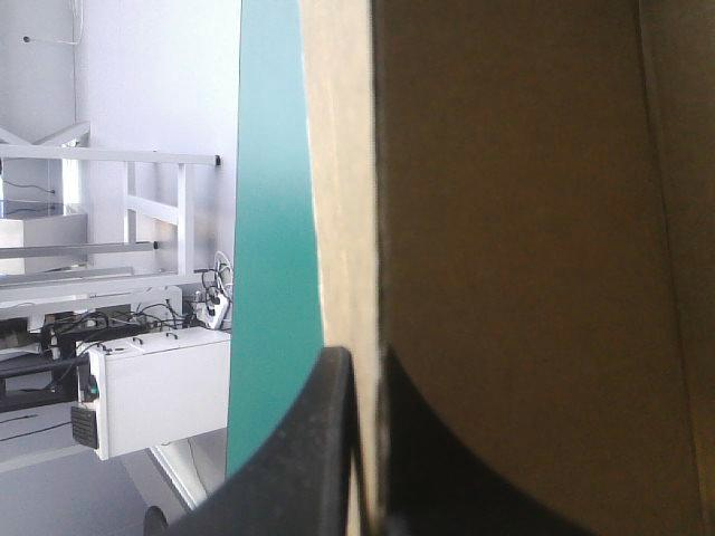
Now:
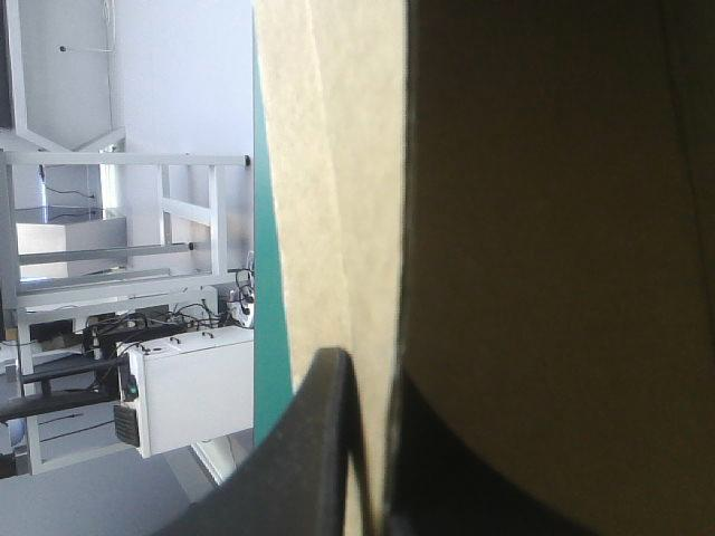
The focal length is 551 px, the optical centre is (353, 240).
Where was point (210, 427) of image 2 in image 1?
[172, 429]
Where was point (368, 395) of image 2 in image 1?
moved
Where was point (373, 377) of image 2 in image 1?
moved
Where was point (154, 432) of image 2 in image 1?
[114, 434]
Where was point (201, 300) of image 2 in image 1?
[165, 301]
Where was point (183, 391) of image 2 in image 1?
[145, 392]
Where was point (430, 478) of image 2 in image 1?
on the gripper
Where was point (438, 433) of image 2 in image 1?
on the gripper
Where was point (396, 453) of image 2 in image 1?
on the gripper
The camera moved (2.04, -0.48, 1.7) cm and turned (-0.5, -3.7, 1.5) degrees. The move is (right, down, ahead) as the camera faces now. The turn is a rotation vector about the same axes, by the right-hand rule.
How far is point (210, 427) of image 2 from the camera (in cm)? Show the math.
Same point in image 1: (172, 429)
Lens distortion: small
Without the rotation = (172, 429) rotated by (0.5, 3.7, -1.5) degrees = (216, 424)
Parallax in x = 216 - 210 = 6 px, too small to triangulate
Depth ≈ 228.3 cm
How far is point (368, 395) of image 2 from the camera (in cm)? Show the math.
Same point in image 1: it moved, so can't triangulate
Depth ≈ 9.9 cm
